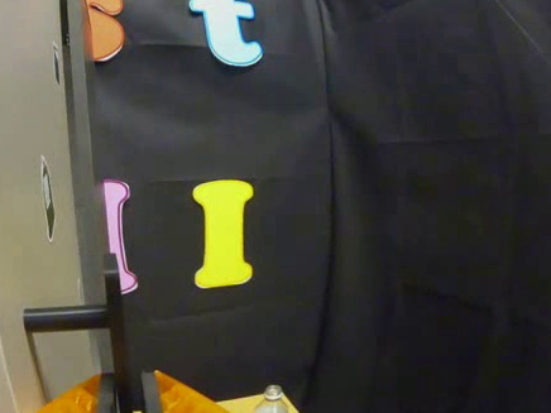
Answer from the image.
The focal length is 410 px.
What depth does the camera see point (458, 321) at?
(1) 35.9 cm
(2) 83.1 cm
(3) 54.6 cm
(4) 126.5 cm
(2)
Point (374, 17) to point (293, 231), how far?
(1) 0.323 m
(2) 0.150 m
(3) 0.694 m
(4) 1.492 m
(3)
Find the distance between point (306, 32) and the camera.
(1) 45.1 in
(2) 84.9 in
(1)
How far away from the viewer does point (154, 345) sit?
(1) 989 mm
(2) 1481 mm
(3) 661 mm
(1)
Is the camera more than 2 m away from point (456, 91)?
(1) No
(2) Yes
(1)
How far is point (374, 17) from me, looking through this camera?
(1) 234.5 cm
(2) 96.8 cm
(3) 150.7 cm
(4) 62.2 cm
(2)
